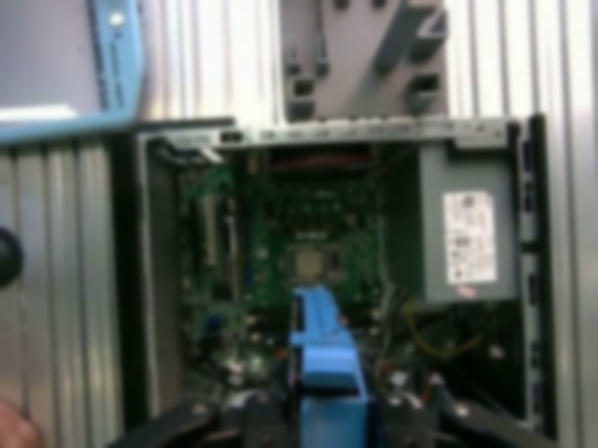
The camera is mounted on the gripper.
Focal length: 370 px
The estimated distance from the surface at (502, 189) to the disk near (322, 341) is 24.9 centimetres.
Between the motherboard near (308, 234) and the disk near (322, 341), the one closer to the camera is the disk.
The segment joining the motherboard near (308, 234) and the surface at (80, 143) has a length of 31.3 centimetres.
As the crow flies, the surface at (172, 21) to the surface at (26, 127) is 22.0 centimetres.
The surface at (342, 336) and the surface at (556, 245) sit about 44.5 centimetres from each other.
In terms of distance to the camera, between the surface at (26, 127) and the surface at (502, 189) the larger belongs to the surface at (26, 127).
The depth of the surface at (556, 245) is 47.3 centimetres.
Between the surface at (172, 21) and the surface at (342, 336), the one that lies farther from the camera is the surface at (172, 21).
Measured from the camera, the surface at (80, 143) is 46.7 centimetres away.
